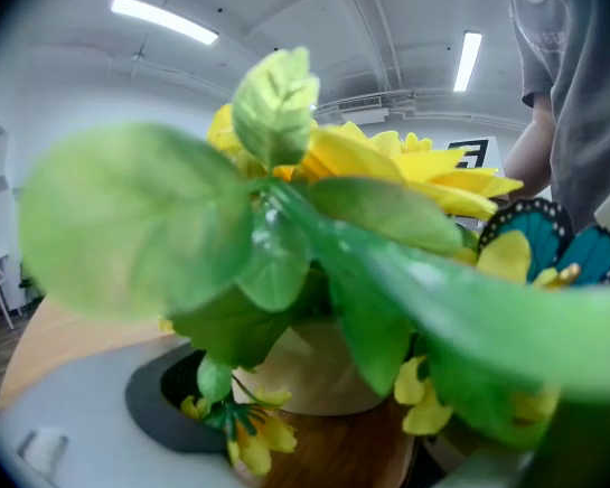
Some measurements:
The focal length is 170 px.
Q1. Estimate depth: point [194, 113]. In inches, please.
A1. Roughly 90.1in.

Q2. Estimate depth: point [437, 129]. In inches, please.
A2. 103.5in.

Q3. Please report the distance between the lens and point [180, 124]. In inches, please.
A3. 85.2in, roughly.

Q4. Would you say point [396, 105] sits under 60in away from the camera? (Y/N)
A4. N

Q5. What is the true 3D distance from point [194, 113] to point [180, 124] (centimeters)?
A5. Roughly 35.6cm in a straight line.

